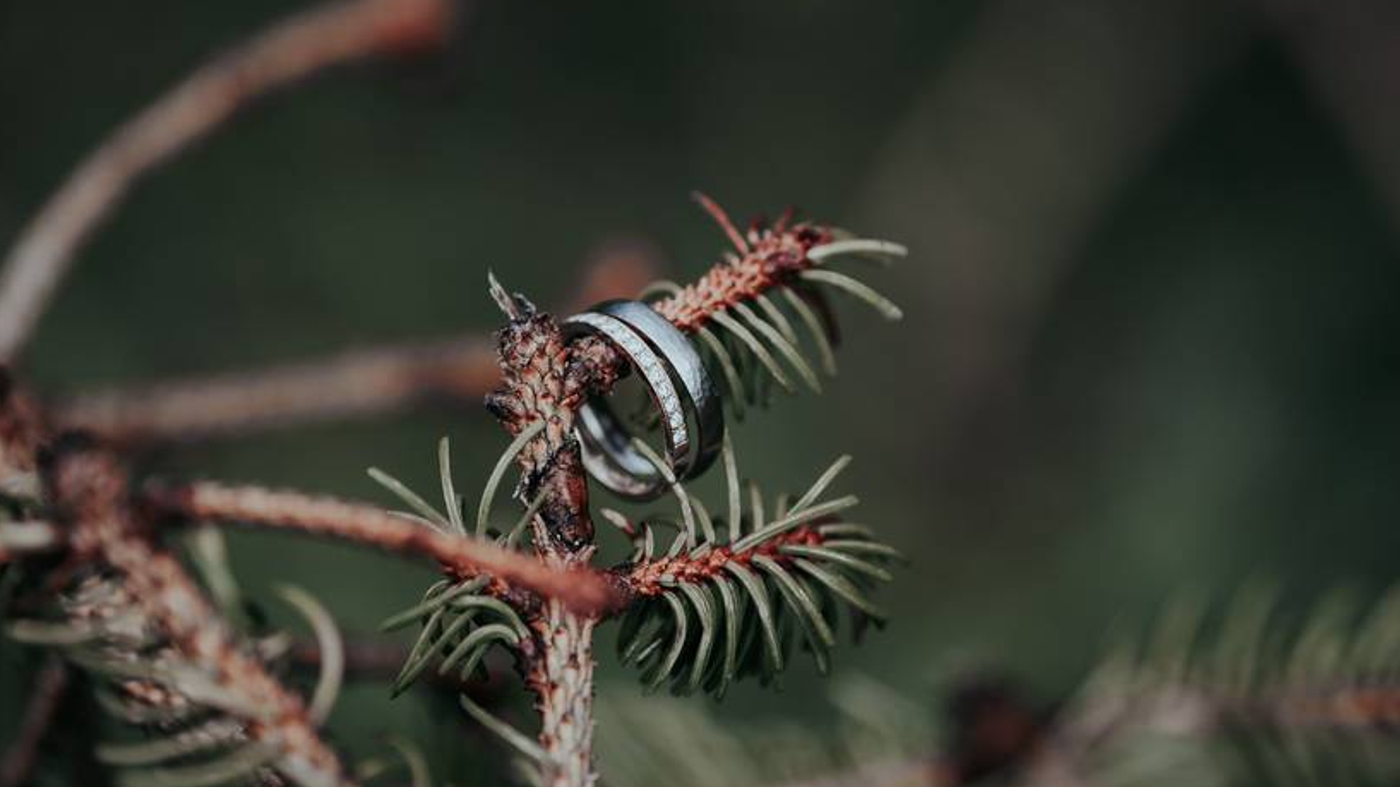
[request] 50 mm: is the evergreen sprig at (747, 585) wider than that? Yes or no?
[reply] no
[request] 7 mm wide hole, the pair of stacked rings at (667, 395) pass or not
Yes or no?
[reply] no
